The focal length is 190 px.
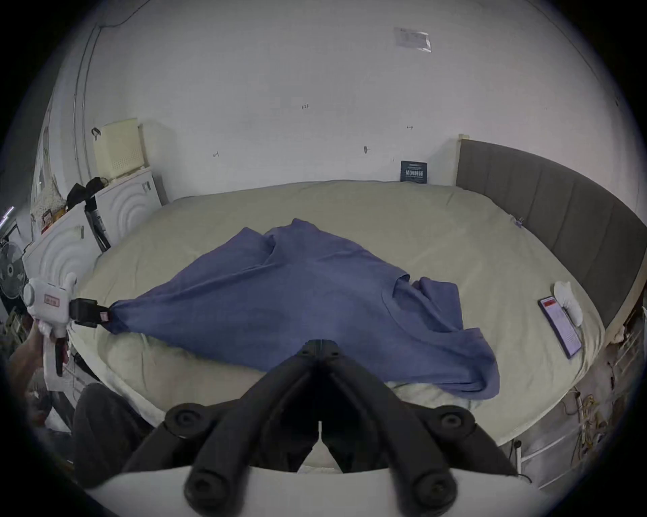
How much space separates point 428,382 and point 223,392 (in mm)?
227

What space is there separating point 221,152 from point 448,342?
1424 millimetres

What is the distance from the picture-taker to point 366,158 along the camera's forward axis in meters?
1.01

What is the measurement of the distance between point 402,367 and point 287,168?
1163 mm

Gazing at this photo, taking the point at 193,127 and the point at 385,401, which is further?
the point at 193,127

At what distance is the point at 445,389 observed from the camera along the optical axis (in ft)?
0.49

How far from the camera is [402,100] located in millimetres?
774

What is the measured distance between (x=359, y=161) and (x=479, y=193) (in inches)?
27.08

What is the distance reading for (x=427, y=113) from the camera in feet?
2.59

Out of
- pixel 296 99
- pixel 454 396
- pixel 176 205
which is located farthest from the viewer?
pixel 176 205

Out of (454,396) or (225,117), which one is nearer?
(454,396)

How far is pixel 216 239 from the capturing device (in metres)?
0.51

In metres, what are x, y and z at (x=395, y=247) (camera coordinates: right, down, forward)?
(0.164, -0.026, 0.419)

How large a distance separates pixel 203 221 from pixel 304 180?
67.1cm

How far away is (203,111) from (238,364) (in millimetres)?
1461

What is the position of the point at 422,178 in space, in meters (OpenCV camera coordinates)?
(0.612, -0.504, 1.025)

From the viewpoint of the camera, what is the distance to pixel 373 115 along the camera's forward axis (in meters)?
0.85

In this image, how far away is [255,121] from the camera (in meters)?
0.91

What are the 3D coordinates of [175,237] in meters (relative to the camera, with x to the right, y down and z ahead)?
(-0.540, -0.079, 0.559)

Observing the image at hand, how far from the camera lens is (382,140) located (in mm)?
935

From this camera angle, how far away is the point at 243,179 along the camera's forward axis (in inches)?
44.30

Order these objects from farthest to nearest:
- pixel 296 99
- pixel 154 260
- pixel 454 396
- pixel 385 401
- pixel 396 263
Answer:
pixel 296 99, pixel 154 260, pixel 396 263, pixel 454 396, pixel 385 401

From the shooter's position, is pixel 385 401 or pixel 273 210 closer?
pixel 385 401
